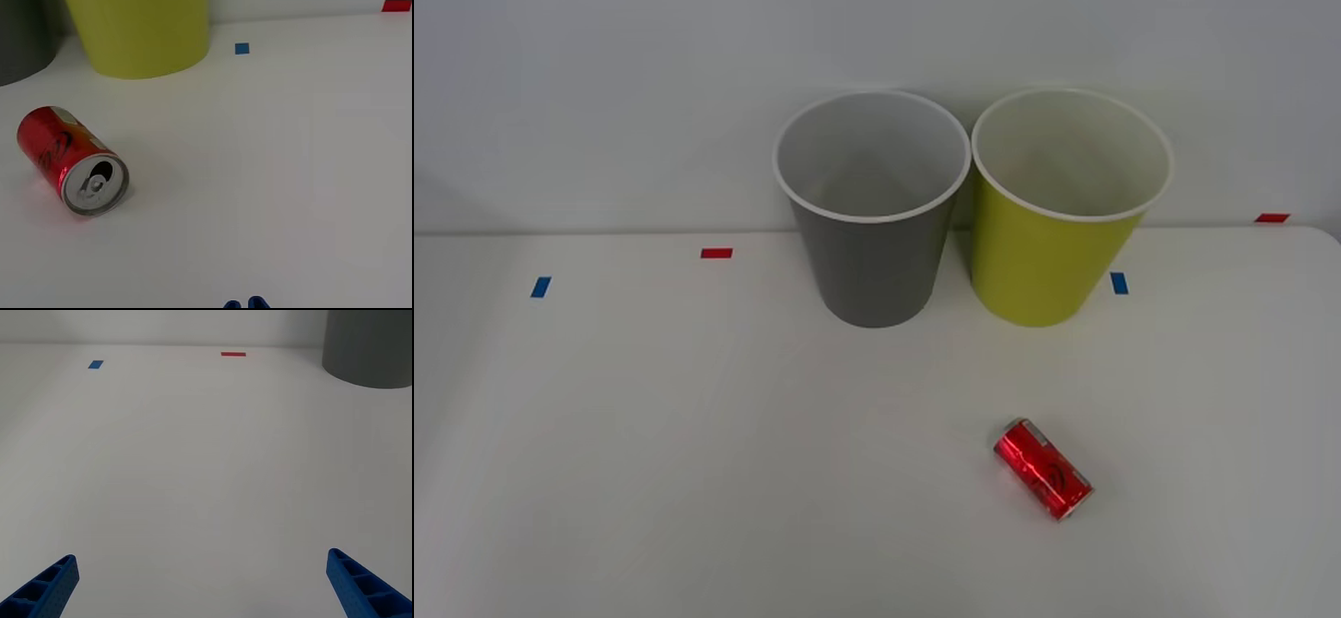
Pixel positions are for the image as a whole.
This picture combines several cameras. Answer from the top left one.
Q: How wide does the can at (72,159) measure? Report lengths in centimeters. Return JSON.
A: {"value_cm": 4.7}
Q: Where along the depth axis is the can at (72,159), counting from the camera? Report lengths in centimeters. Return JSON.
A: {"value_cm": 30.4}
